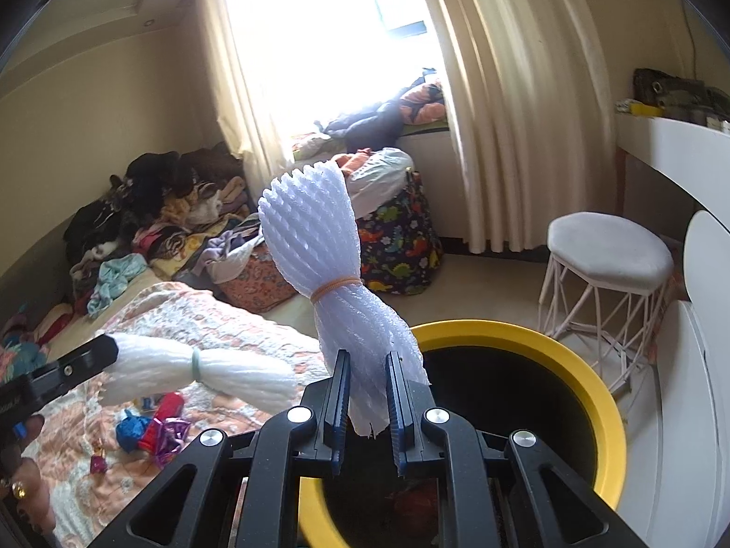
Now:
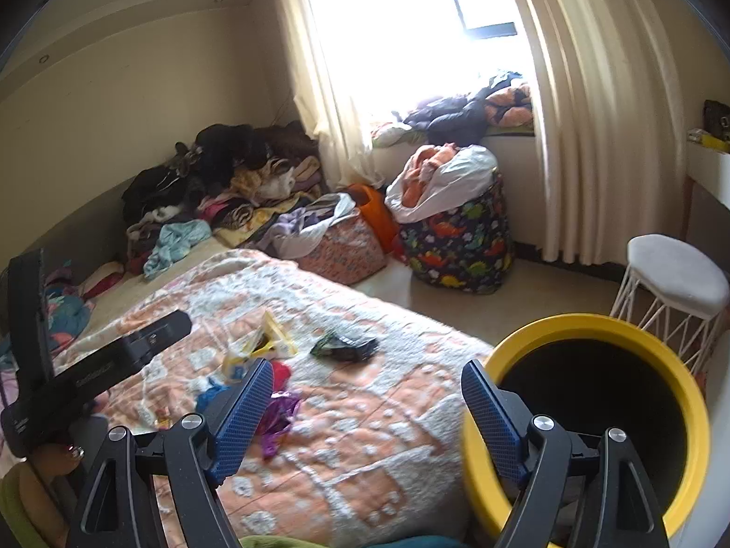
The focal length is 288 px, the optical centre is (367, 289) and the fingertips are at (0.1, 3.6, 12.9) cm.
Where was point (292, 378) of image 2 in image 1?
[186, 404]
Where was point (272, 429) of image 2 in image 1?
[164, 450]
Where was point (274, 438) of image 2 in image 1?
[165, 458]
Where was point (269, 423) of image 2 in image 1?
[159, 445]
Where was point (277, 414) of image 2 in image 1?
[164, 437]
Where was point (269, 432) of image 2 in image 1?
[161, 453]
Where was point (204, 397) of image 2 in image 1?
[120, 427]
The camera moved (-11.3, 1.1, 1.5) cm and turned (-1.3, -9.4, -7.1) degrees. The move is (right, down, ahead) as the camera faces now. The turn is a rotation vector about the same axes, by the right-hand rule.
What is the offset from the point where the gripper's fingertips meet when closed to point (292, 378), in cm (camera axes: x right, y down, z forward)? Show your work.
Same point in image 1: (186, 404)
Lens distortion: too large to triangulate
Estimated depth ≈ 32.8 cm
Right of the camera ≈ -9.1 cm
Down from the camera ≈ 10.7 cm
From the fingertips = (right, down, depth) - fingertips = (-9.1, 10.7, 32.8) - (0.1, 3.6, 12.9) = (-9.2, 7.1, 19.9) cm
Between the fingers? no
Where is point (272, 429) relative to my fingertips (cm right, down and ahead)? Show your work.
Same point in image 1: (164, 450)
Lens distortion: too large to triangulate
Estimated depth ≈ 24.4 cm
Right of the camera ≈ -9.2 cm
Down from the camera ≈ 13.5 cm
From the fingertips = (right, down, depth) - fingertips = (-9.2, 13.5, 24.4) - (0.1, 3.6, 12.9) = (-9.3, 9.9, 11.5) cm
Between the fingers? no
